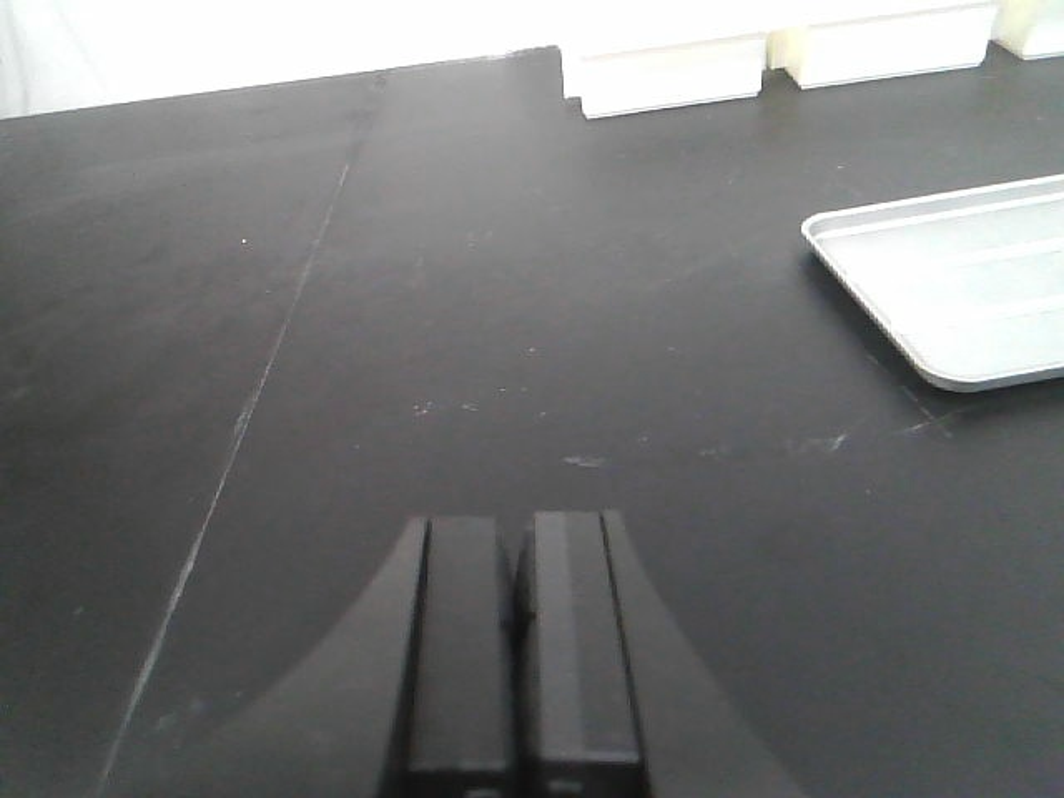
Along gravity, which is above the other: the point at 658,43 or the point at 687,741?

The point at 687,741.

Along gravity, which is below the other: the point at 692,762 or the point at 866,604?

The point at 866,604.

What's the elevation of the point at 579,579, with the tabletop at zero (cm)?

Around 14.0 centimetres.

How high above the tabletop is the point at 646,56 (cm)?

Around 4.2 centimetres.

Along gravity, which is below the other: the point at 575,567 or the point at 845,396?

The point at 845,396.

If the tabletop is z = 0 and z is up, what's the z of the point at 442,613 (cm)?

Around 14.2 centimetres.

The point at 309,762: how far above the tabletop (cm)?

Around 15.5 centimetres.

